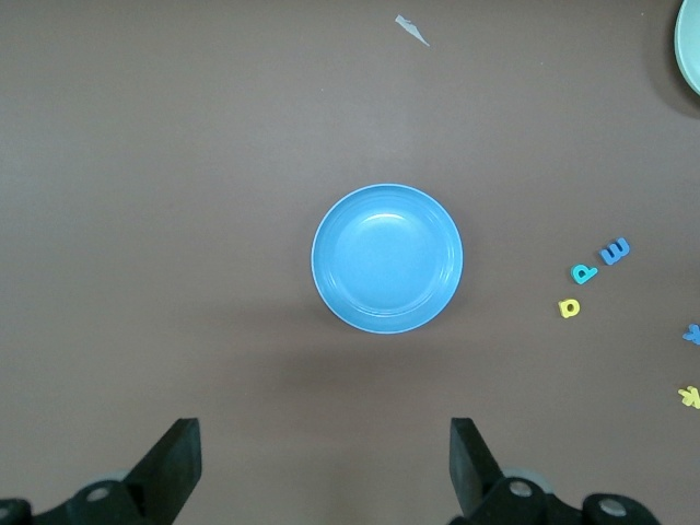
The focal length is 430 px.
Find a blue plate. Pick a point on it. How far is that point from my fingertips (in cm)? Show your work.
Where the fingertips would meet: pixel (326, 427), depth ≈ 16.4 cm
Blue plate: pixel (387, 245), depth ≈ 56.8 cm
Ahead = object depth − fingertip depth = 56.8 − 16.4 = 40.4 cm
Right of the fingertips ≈ 5.6 cm
Down from the fingertips ≈ -9.1 cm
Distance = √(ahead² + right² + down²) = √(40.4² + 5.6² + (-9.1)²) = 41.8 cm
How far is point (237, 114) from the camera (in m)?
0.550
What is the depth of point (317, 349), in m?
0.592
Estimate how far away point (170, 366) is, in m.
0.594
